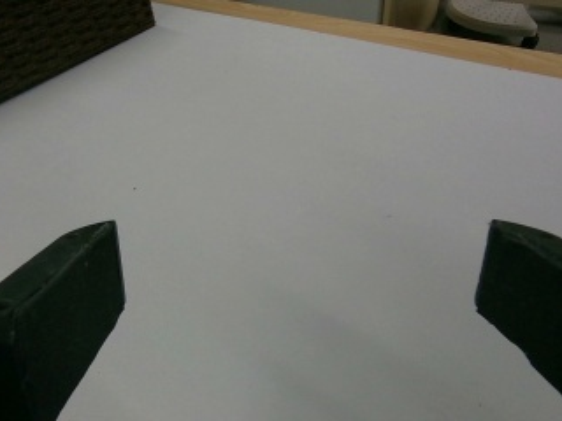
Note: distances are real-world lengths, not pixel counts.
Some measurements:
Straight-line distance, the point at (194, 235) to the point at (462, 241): 16.1 cm.
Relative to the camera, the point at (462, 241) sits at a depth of 22.3 cm.
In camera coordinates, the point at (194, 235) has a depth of 24.1 cm.
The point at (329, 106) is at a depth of 33.2 cm.
